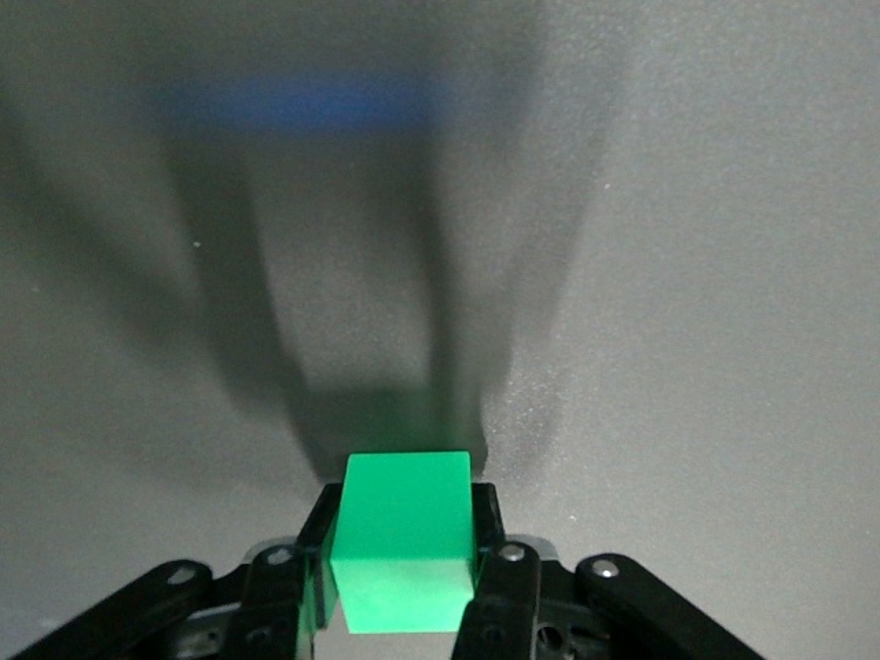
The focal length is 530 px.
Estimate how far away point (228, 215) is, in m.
0.110
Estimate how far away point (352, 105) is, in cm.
9.8
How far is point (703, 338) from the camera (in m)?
0.131
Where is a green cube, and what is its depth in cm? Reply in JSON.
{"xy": [402, 556], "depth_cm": 12.5}
